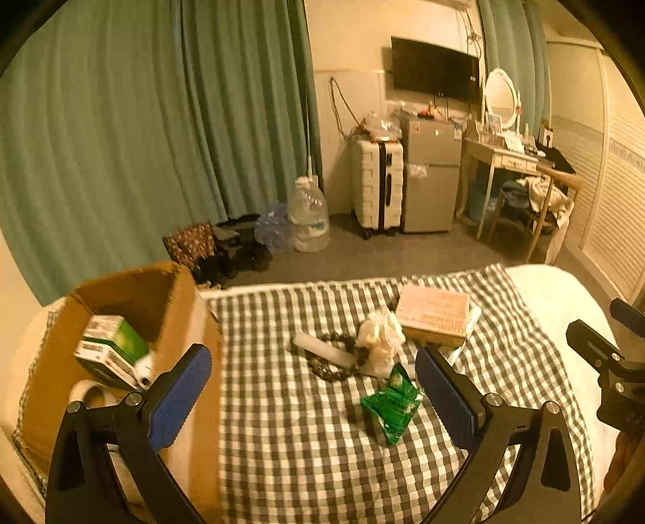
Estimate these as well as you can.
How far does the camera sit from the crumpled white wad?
25.5 cm

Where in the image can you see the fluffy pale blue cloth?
No fluffy pale blue cloth in this image

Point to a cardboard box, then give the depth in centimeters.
[190, 323], 22.5 cm

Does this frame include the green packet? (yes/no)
Yes

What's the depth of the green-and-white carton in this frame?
23.4 cm

